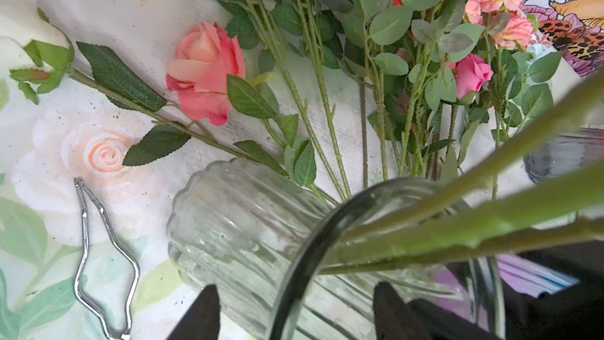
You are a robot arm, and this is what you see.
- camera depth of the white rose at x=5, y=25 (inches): 7.2
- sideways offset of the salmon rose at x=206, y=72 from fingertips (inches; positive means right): -2.7
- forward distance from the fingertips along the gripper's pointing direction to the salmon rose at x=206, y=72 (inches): 6.2
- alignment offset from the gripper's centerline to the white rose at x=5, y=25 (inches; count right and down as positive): [-6.7, -2.1]
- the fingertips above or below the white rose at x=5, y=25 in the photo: below
